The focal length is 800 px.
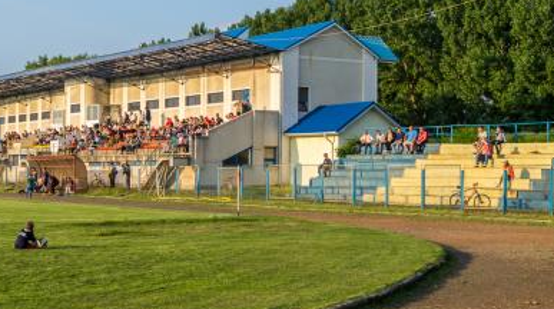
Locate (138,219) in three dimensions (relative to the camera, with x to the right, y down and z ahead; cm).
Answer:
(-427, 201, 2450)

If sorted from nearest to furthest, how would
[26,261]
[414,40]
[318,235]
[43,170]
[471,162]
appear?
[26,261]
[318,235]
[471,162]
[43,170]
[414,40]

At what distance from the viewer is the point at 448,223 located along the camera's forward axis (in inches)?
1103

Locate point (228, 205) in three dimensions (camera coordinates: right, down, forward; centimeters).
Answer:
(-237, 247, 3888)

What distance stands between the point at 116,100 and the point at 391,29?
23960 mm

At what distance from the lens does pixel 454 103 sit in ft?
207

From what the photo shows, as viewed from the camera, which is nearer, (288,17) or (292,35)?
(292,35)

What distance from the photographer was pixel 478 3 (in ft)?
202

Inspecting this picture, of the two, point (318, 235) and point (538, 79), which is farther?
point (538, 79)

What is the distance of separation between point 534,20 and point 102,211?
36909 mm

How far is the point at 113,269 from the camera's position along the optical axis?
13.1 meters

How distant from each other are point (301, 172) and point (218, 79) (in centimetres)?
1626

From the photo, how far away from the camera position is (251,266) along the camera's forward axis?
1415 cm

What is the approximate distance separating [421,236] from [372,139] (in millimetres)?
22666

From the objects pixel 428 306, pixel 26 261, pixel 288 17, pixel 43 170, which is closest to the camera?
pixel 428 306

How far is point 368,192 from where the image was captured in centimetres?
3765

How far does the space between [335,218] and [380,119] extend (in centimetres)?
2227

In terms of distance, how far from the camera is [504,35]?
195 feet

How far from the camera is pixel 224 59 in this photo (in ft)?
184

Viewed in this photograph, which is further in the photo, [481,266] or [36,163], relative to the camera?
[36,163]

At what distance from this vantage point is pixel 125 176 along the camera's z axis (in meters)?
51.5

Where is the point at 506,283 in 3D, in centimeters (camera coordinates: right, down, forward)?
(385, 218, 1379)

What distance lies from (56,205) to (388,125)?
2511 cm
